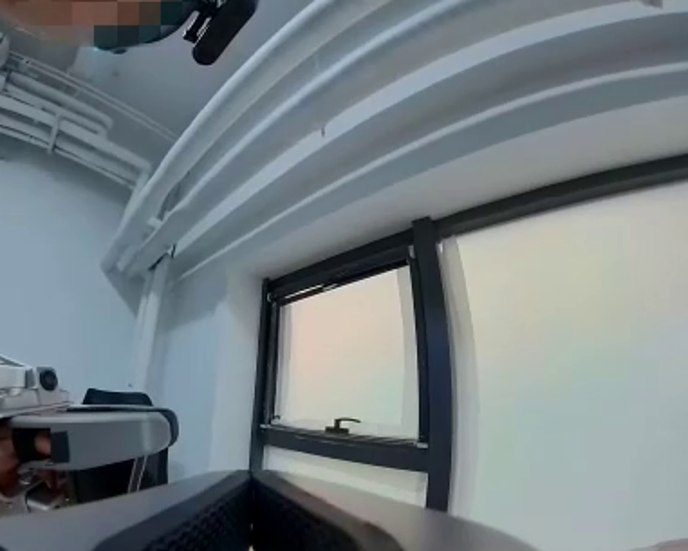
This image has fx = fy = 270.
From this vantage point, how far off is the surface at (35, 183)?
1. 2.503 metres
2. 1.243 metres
2. 1.243 metres
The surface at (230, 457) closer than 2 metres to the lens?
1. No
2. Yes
2. Yes
